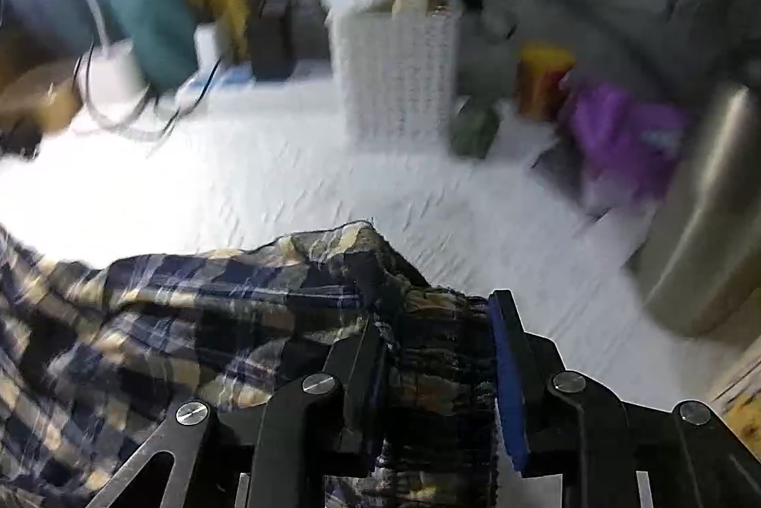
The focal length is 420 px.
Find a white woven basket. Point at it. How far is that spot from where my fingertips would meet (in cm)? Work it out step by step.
Where the fingertips would meet: pixel (446, 311), depth ≈ 12.9 cm
White woven basket: pixel (395, 66), depth ≈ 29.5 cm
Ahead = object depth − fingertip depth = 29.5 − 12.9 = 16.6 cm
Right of the fingertips ≈ -3.6 cm
Down from the fingertips ≈ -13.3 cm
Total distance = √(ahead² + right² + down²) = √(16.6² + (-3.6)² + (-13.3)²) = 21.6 cm
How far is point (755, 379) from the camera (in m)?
0.131
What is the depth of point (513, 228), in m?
0.277
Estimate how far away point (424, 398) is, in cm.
10.3
